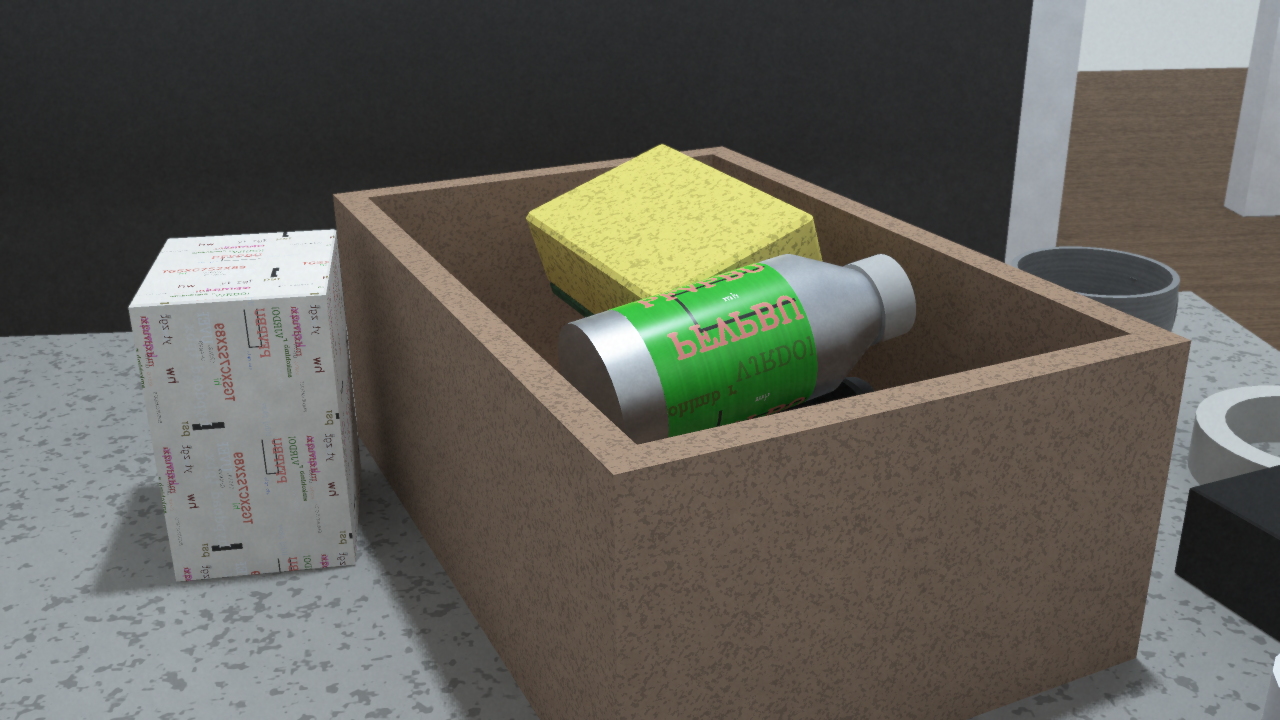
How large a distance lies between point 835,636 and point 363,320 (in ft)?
0.899

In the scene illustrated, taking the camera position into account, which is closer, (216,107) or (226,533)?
(226,533)

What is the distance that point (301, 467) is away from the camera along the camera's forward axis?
0.482 metres

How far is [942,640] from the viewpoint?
39.3 centimetres

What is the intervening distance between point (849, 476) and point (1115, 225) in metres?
3.040

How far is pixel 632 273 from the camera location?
465mm

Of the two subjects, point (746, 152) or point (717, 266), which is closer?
point (717, 266)

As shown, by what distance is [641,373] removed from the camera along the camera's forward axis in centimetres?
38.9

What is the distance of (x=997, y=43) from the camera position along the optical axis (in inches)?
41.75

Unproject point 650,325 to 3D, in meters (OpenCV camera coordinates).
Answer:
(0.003, -0.011, 0.397)

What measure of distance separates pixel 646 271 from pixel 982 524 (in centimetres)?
15.3

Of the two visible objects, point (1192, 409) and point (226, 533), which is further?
point (1192, 409)

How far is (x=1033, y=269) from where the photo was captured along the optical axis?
61.9 cm

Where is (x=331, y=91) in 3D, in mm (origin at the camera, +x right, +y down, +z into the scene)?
(-251, -219, 1027)

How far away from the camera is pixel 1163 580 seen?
0.488m

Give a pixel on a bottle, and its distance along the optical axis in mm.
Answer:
(734, 343), 400 mm

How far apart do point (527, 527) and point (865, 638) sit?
0.353 ft

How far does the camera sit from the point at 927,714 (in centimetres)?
40.3
